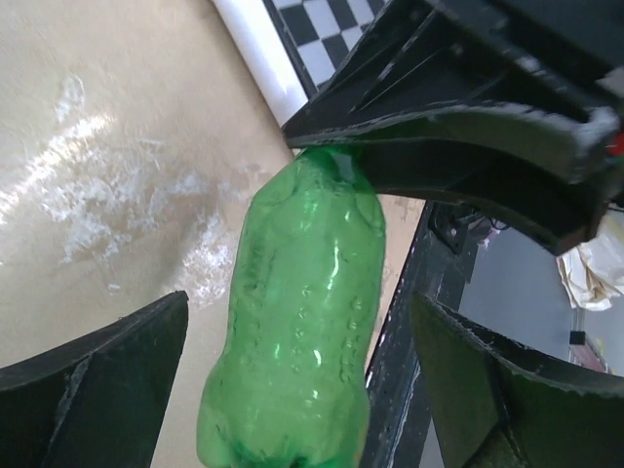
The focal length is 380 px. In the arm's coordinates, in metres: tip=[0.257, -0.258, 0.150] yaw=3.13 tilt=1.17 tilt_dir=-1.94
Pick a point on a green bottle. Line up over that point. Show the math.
Green bottle: pixel (285, 399)
Going straight down, the gripper lands at: (297, 299)
Error right in the image: about -0.018 m
Error up in the image: about -0.031 m
Image right, in the arm's axes = (cos(yaw), sin(yaw)) = (cos(3.13), sin(3.13)) = (-1.000, 0.012)
Image up, in the arm's axes = (-sin(yaw), cos(yaw)) = (-0.012, -1.000)
Move = error right * image right + error up * image up = -0.018 * (-1.000, 0.012) + (-0.031) * (-0.012, -1.000) = (0.018, 0.031) m
Goal = tip + move = (0.257, -0.258) + (0.018, 0.031) = (0.275, -0.227) m
Length of the move = sqrt(0.018^2 + 0.031^2) = 0.036 m
Already lined up (within 0.02 m)? 0.036 >= 0.02, so no
